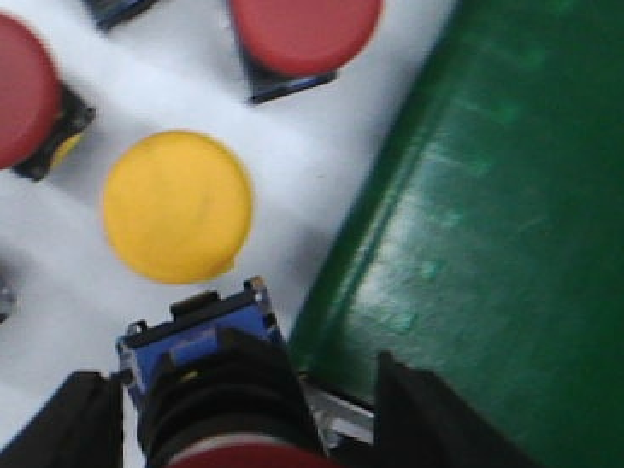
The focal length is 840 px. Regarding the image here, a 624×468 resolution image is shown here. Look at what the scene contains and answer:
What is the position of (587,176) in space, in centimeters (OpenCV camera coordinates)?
(7.1, -1.5, 22.5)

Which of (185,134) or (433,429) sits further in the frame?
(185,134)

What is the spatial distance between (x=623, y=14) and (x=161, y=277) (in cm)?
13.6

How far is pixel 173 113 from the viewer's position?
0.906 ft

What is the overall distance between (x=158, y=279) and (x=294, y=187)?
87mm

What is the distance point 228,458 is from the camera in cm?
10.3

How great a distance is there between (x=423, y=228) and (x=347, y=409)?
51 millimetres

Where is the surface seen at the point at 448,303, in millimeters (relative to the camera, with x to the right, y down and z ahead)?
(35, 18, 222)

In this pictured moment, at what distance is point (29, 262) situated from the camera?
0.894 feet

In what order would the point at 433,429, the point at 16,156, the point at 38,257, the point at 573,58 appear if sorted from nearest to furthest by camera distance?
the point at 433,429
the point at 16,156
the point at 573,58
the point at 38,257

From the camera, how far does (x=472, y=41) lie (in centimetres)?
21.9

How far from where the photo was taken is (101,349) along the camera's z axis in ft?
0.913

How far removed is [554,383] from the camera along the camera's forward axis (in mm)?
229

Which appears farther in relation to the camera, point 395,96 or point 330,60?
point 395,96

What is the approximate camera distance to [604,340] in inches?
9.05

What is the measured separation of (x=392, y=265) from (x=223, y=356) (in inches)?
3.45

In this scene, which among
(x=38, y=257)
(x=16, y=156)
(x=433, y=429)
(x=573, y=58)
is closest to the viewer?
(x=433, y=429)

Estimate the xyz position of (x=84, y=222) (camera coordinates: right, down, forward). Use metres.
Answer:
(-0.076, -0.004, 0.274)

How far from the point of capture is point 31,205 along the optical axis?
27.1 cm

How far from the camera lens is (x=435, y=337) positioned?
0.222 metres

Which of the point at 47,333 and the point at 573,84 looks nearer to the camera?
the point at 573,84

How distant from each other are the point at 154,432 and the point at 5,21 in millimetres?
116

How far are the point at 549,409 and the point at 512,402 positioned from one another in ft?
0.034
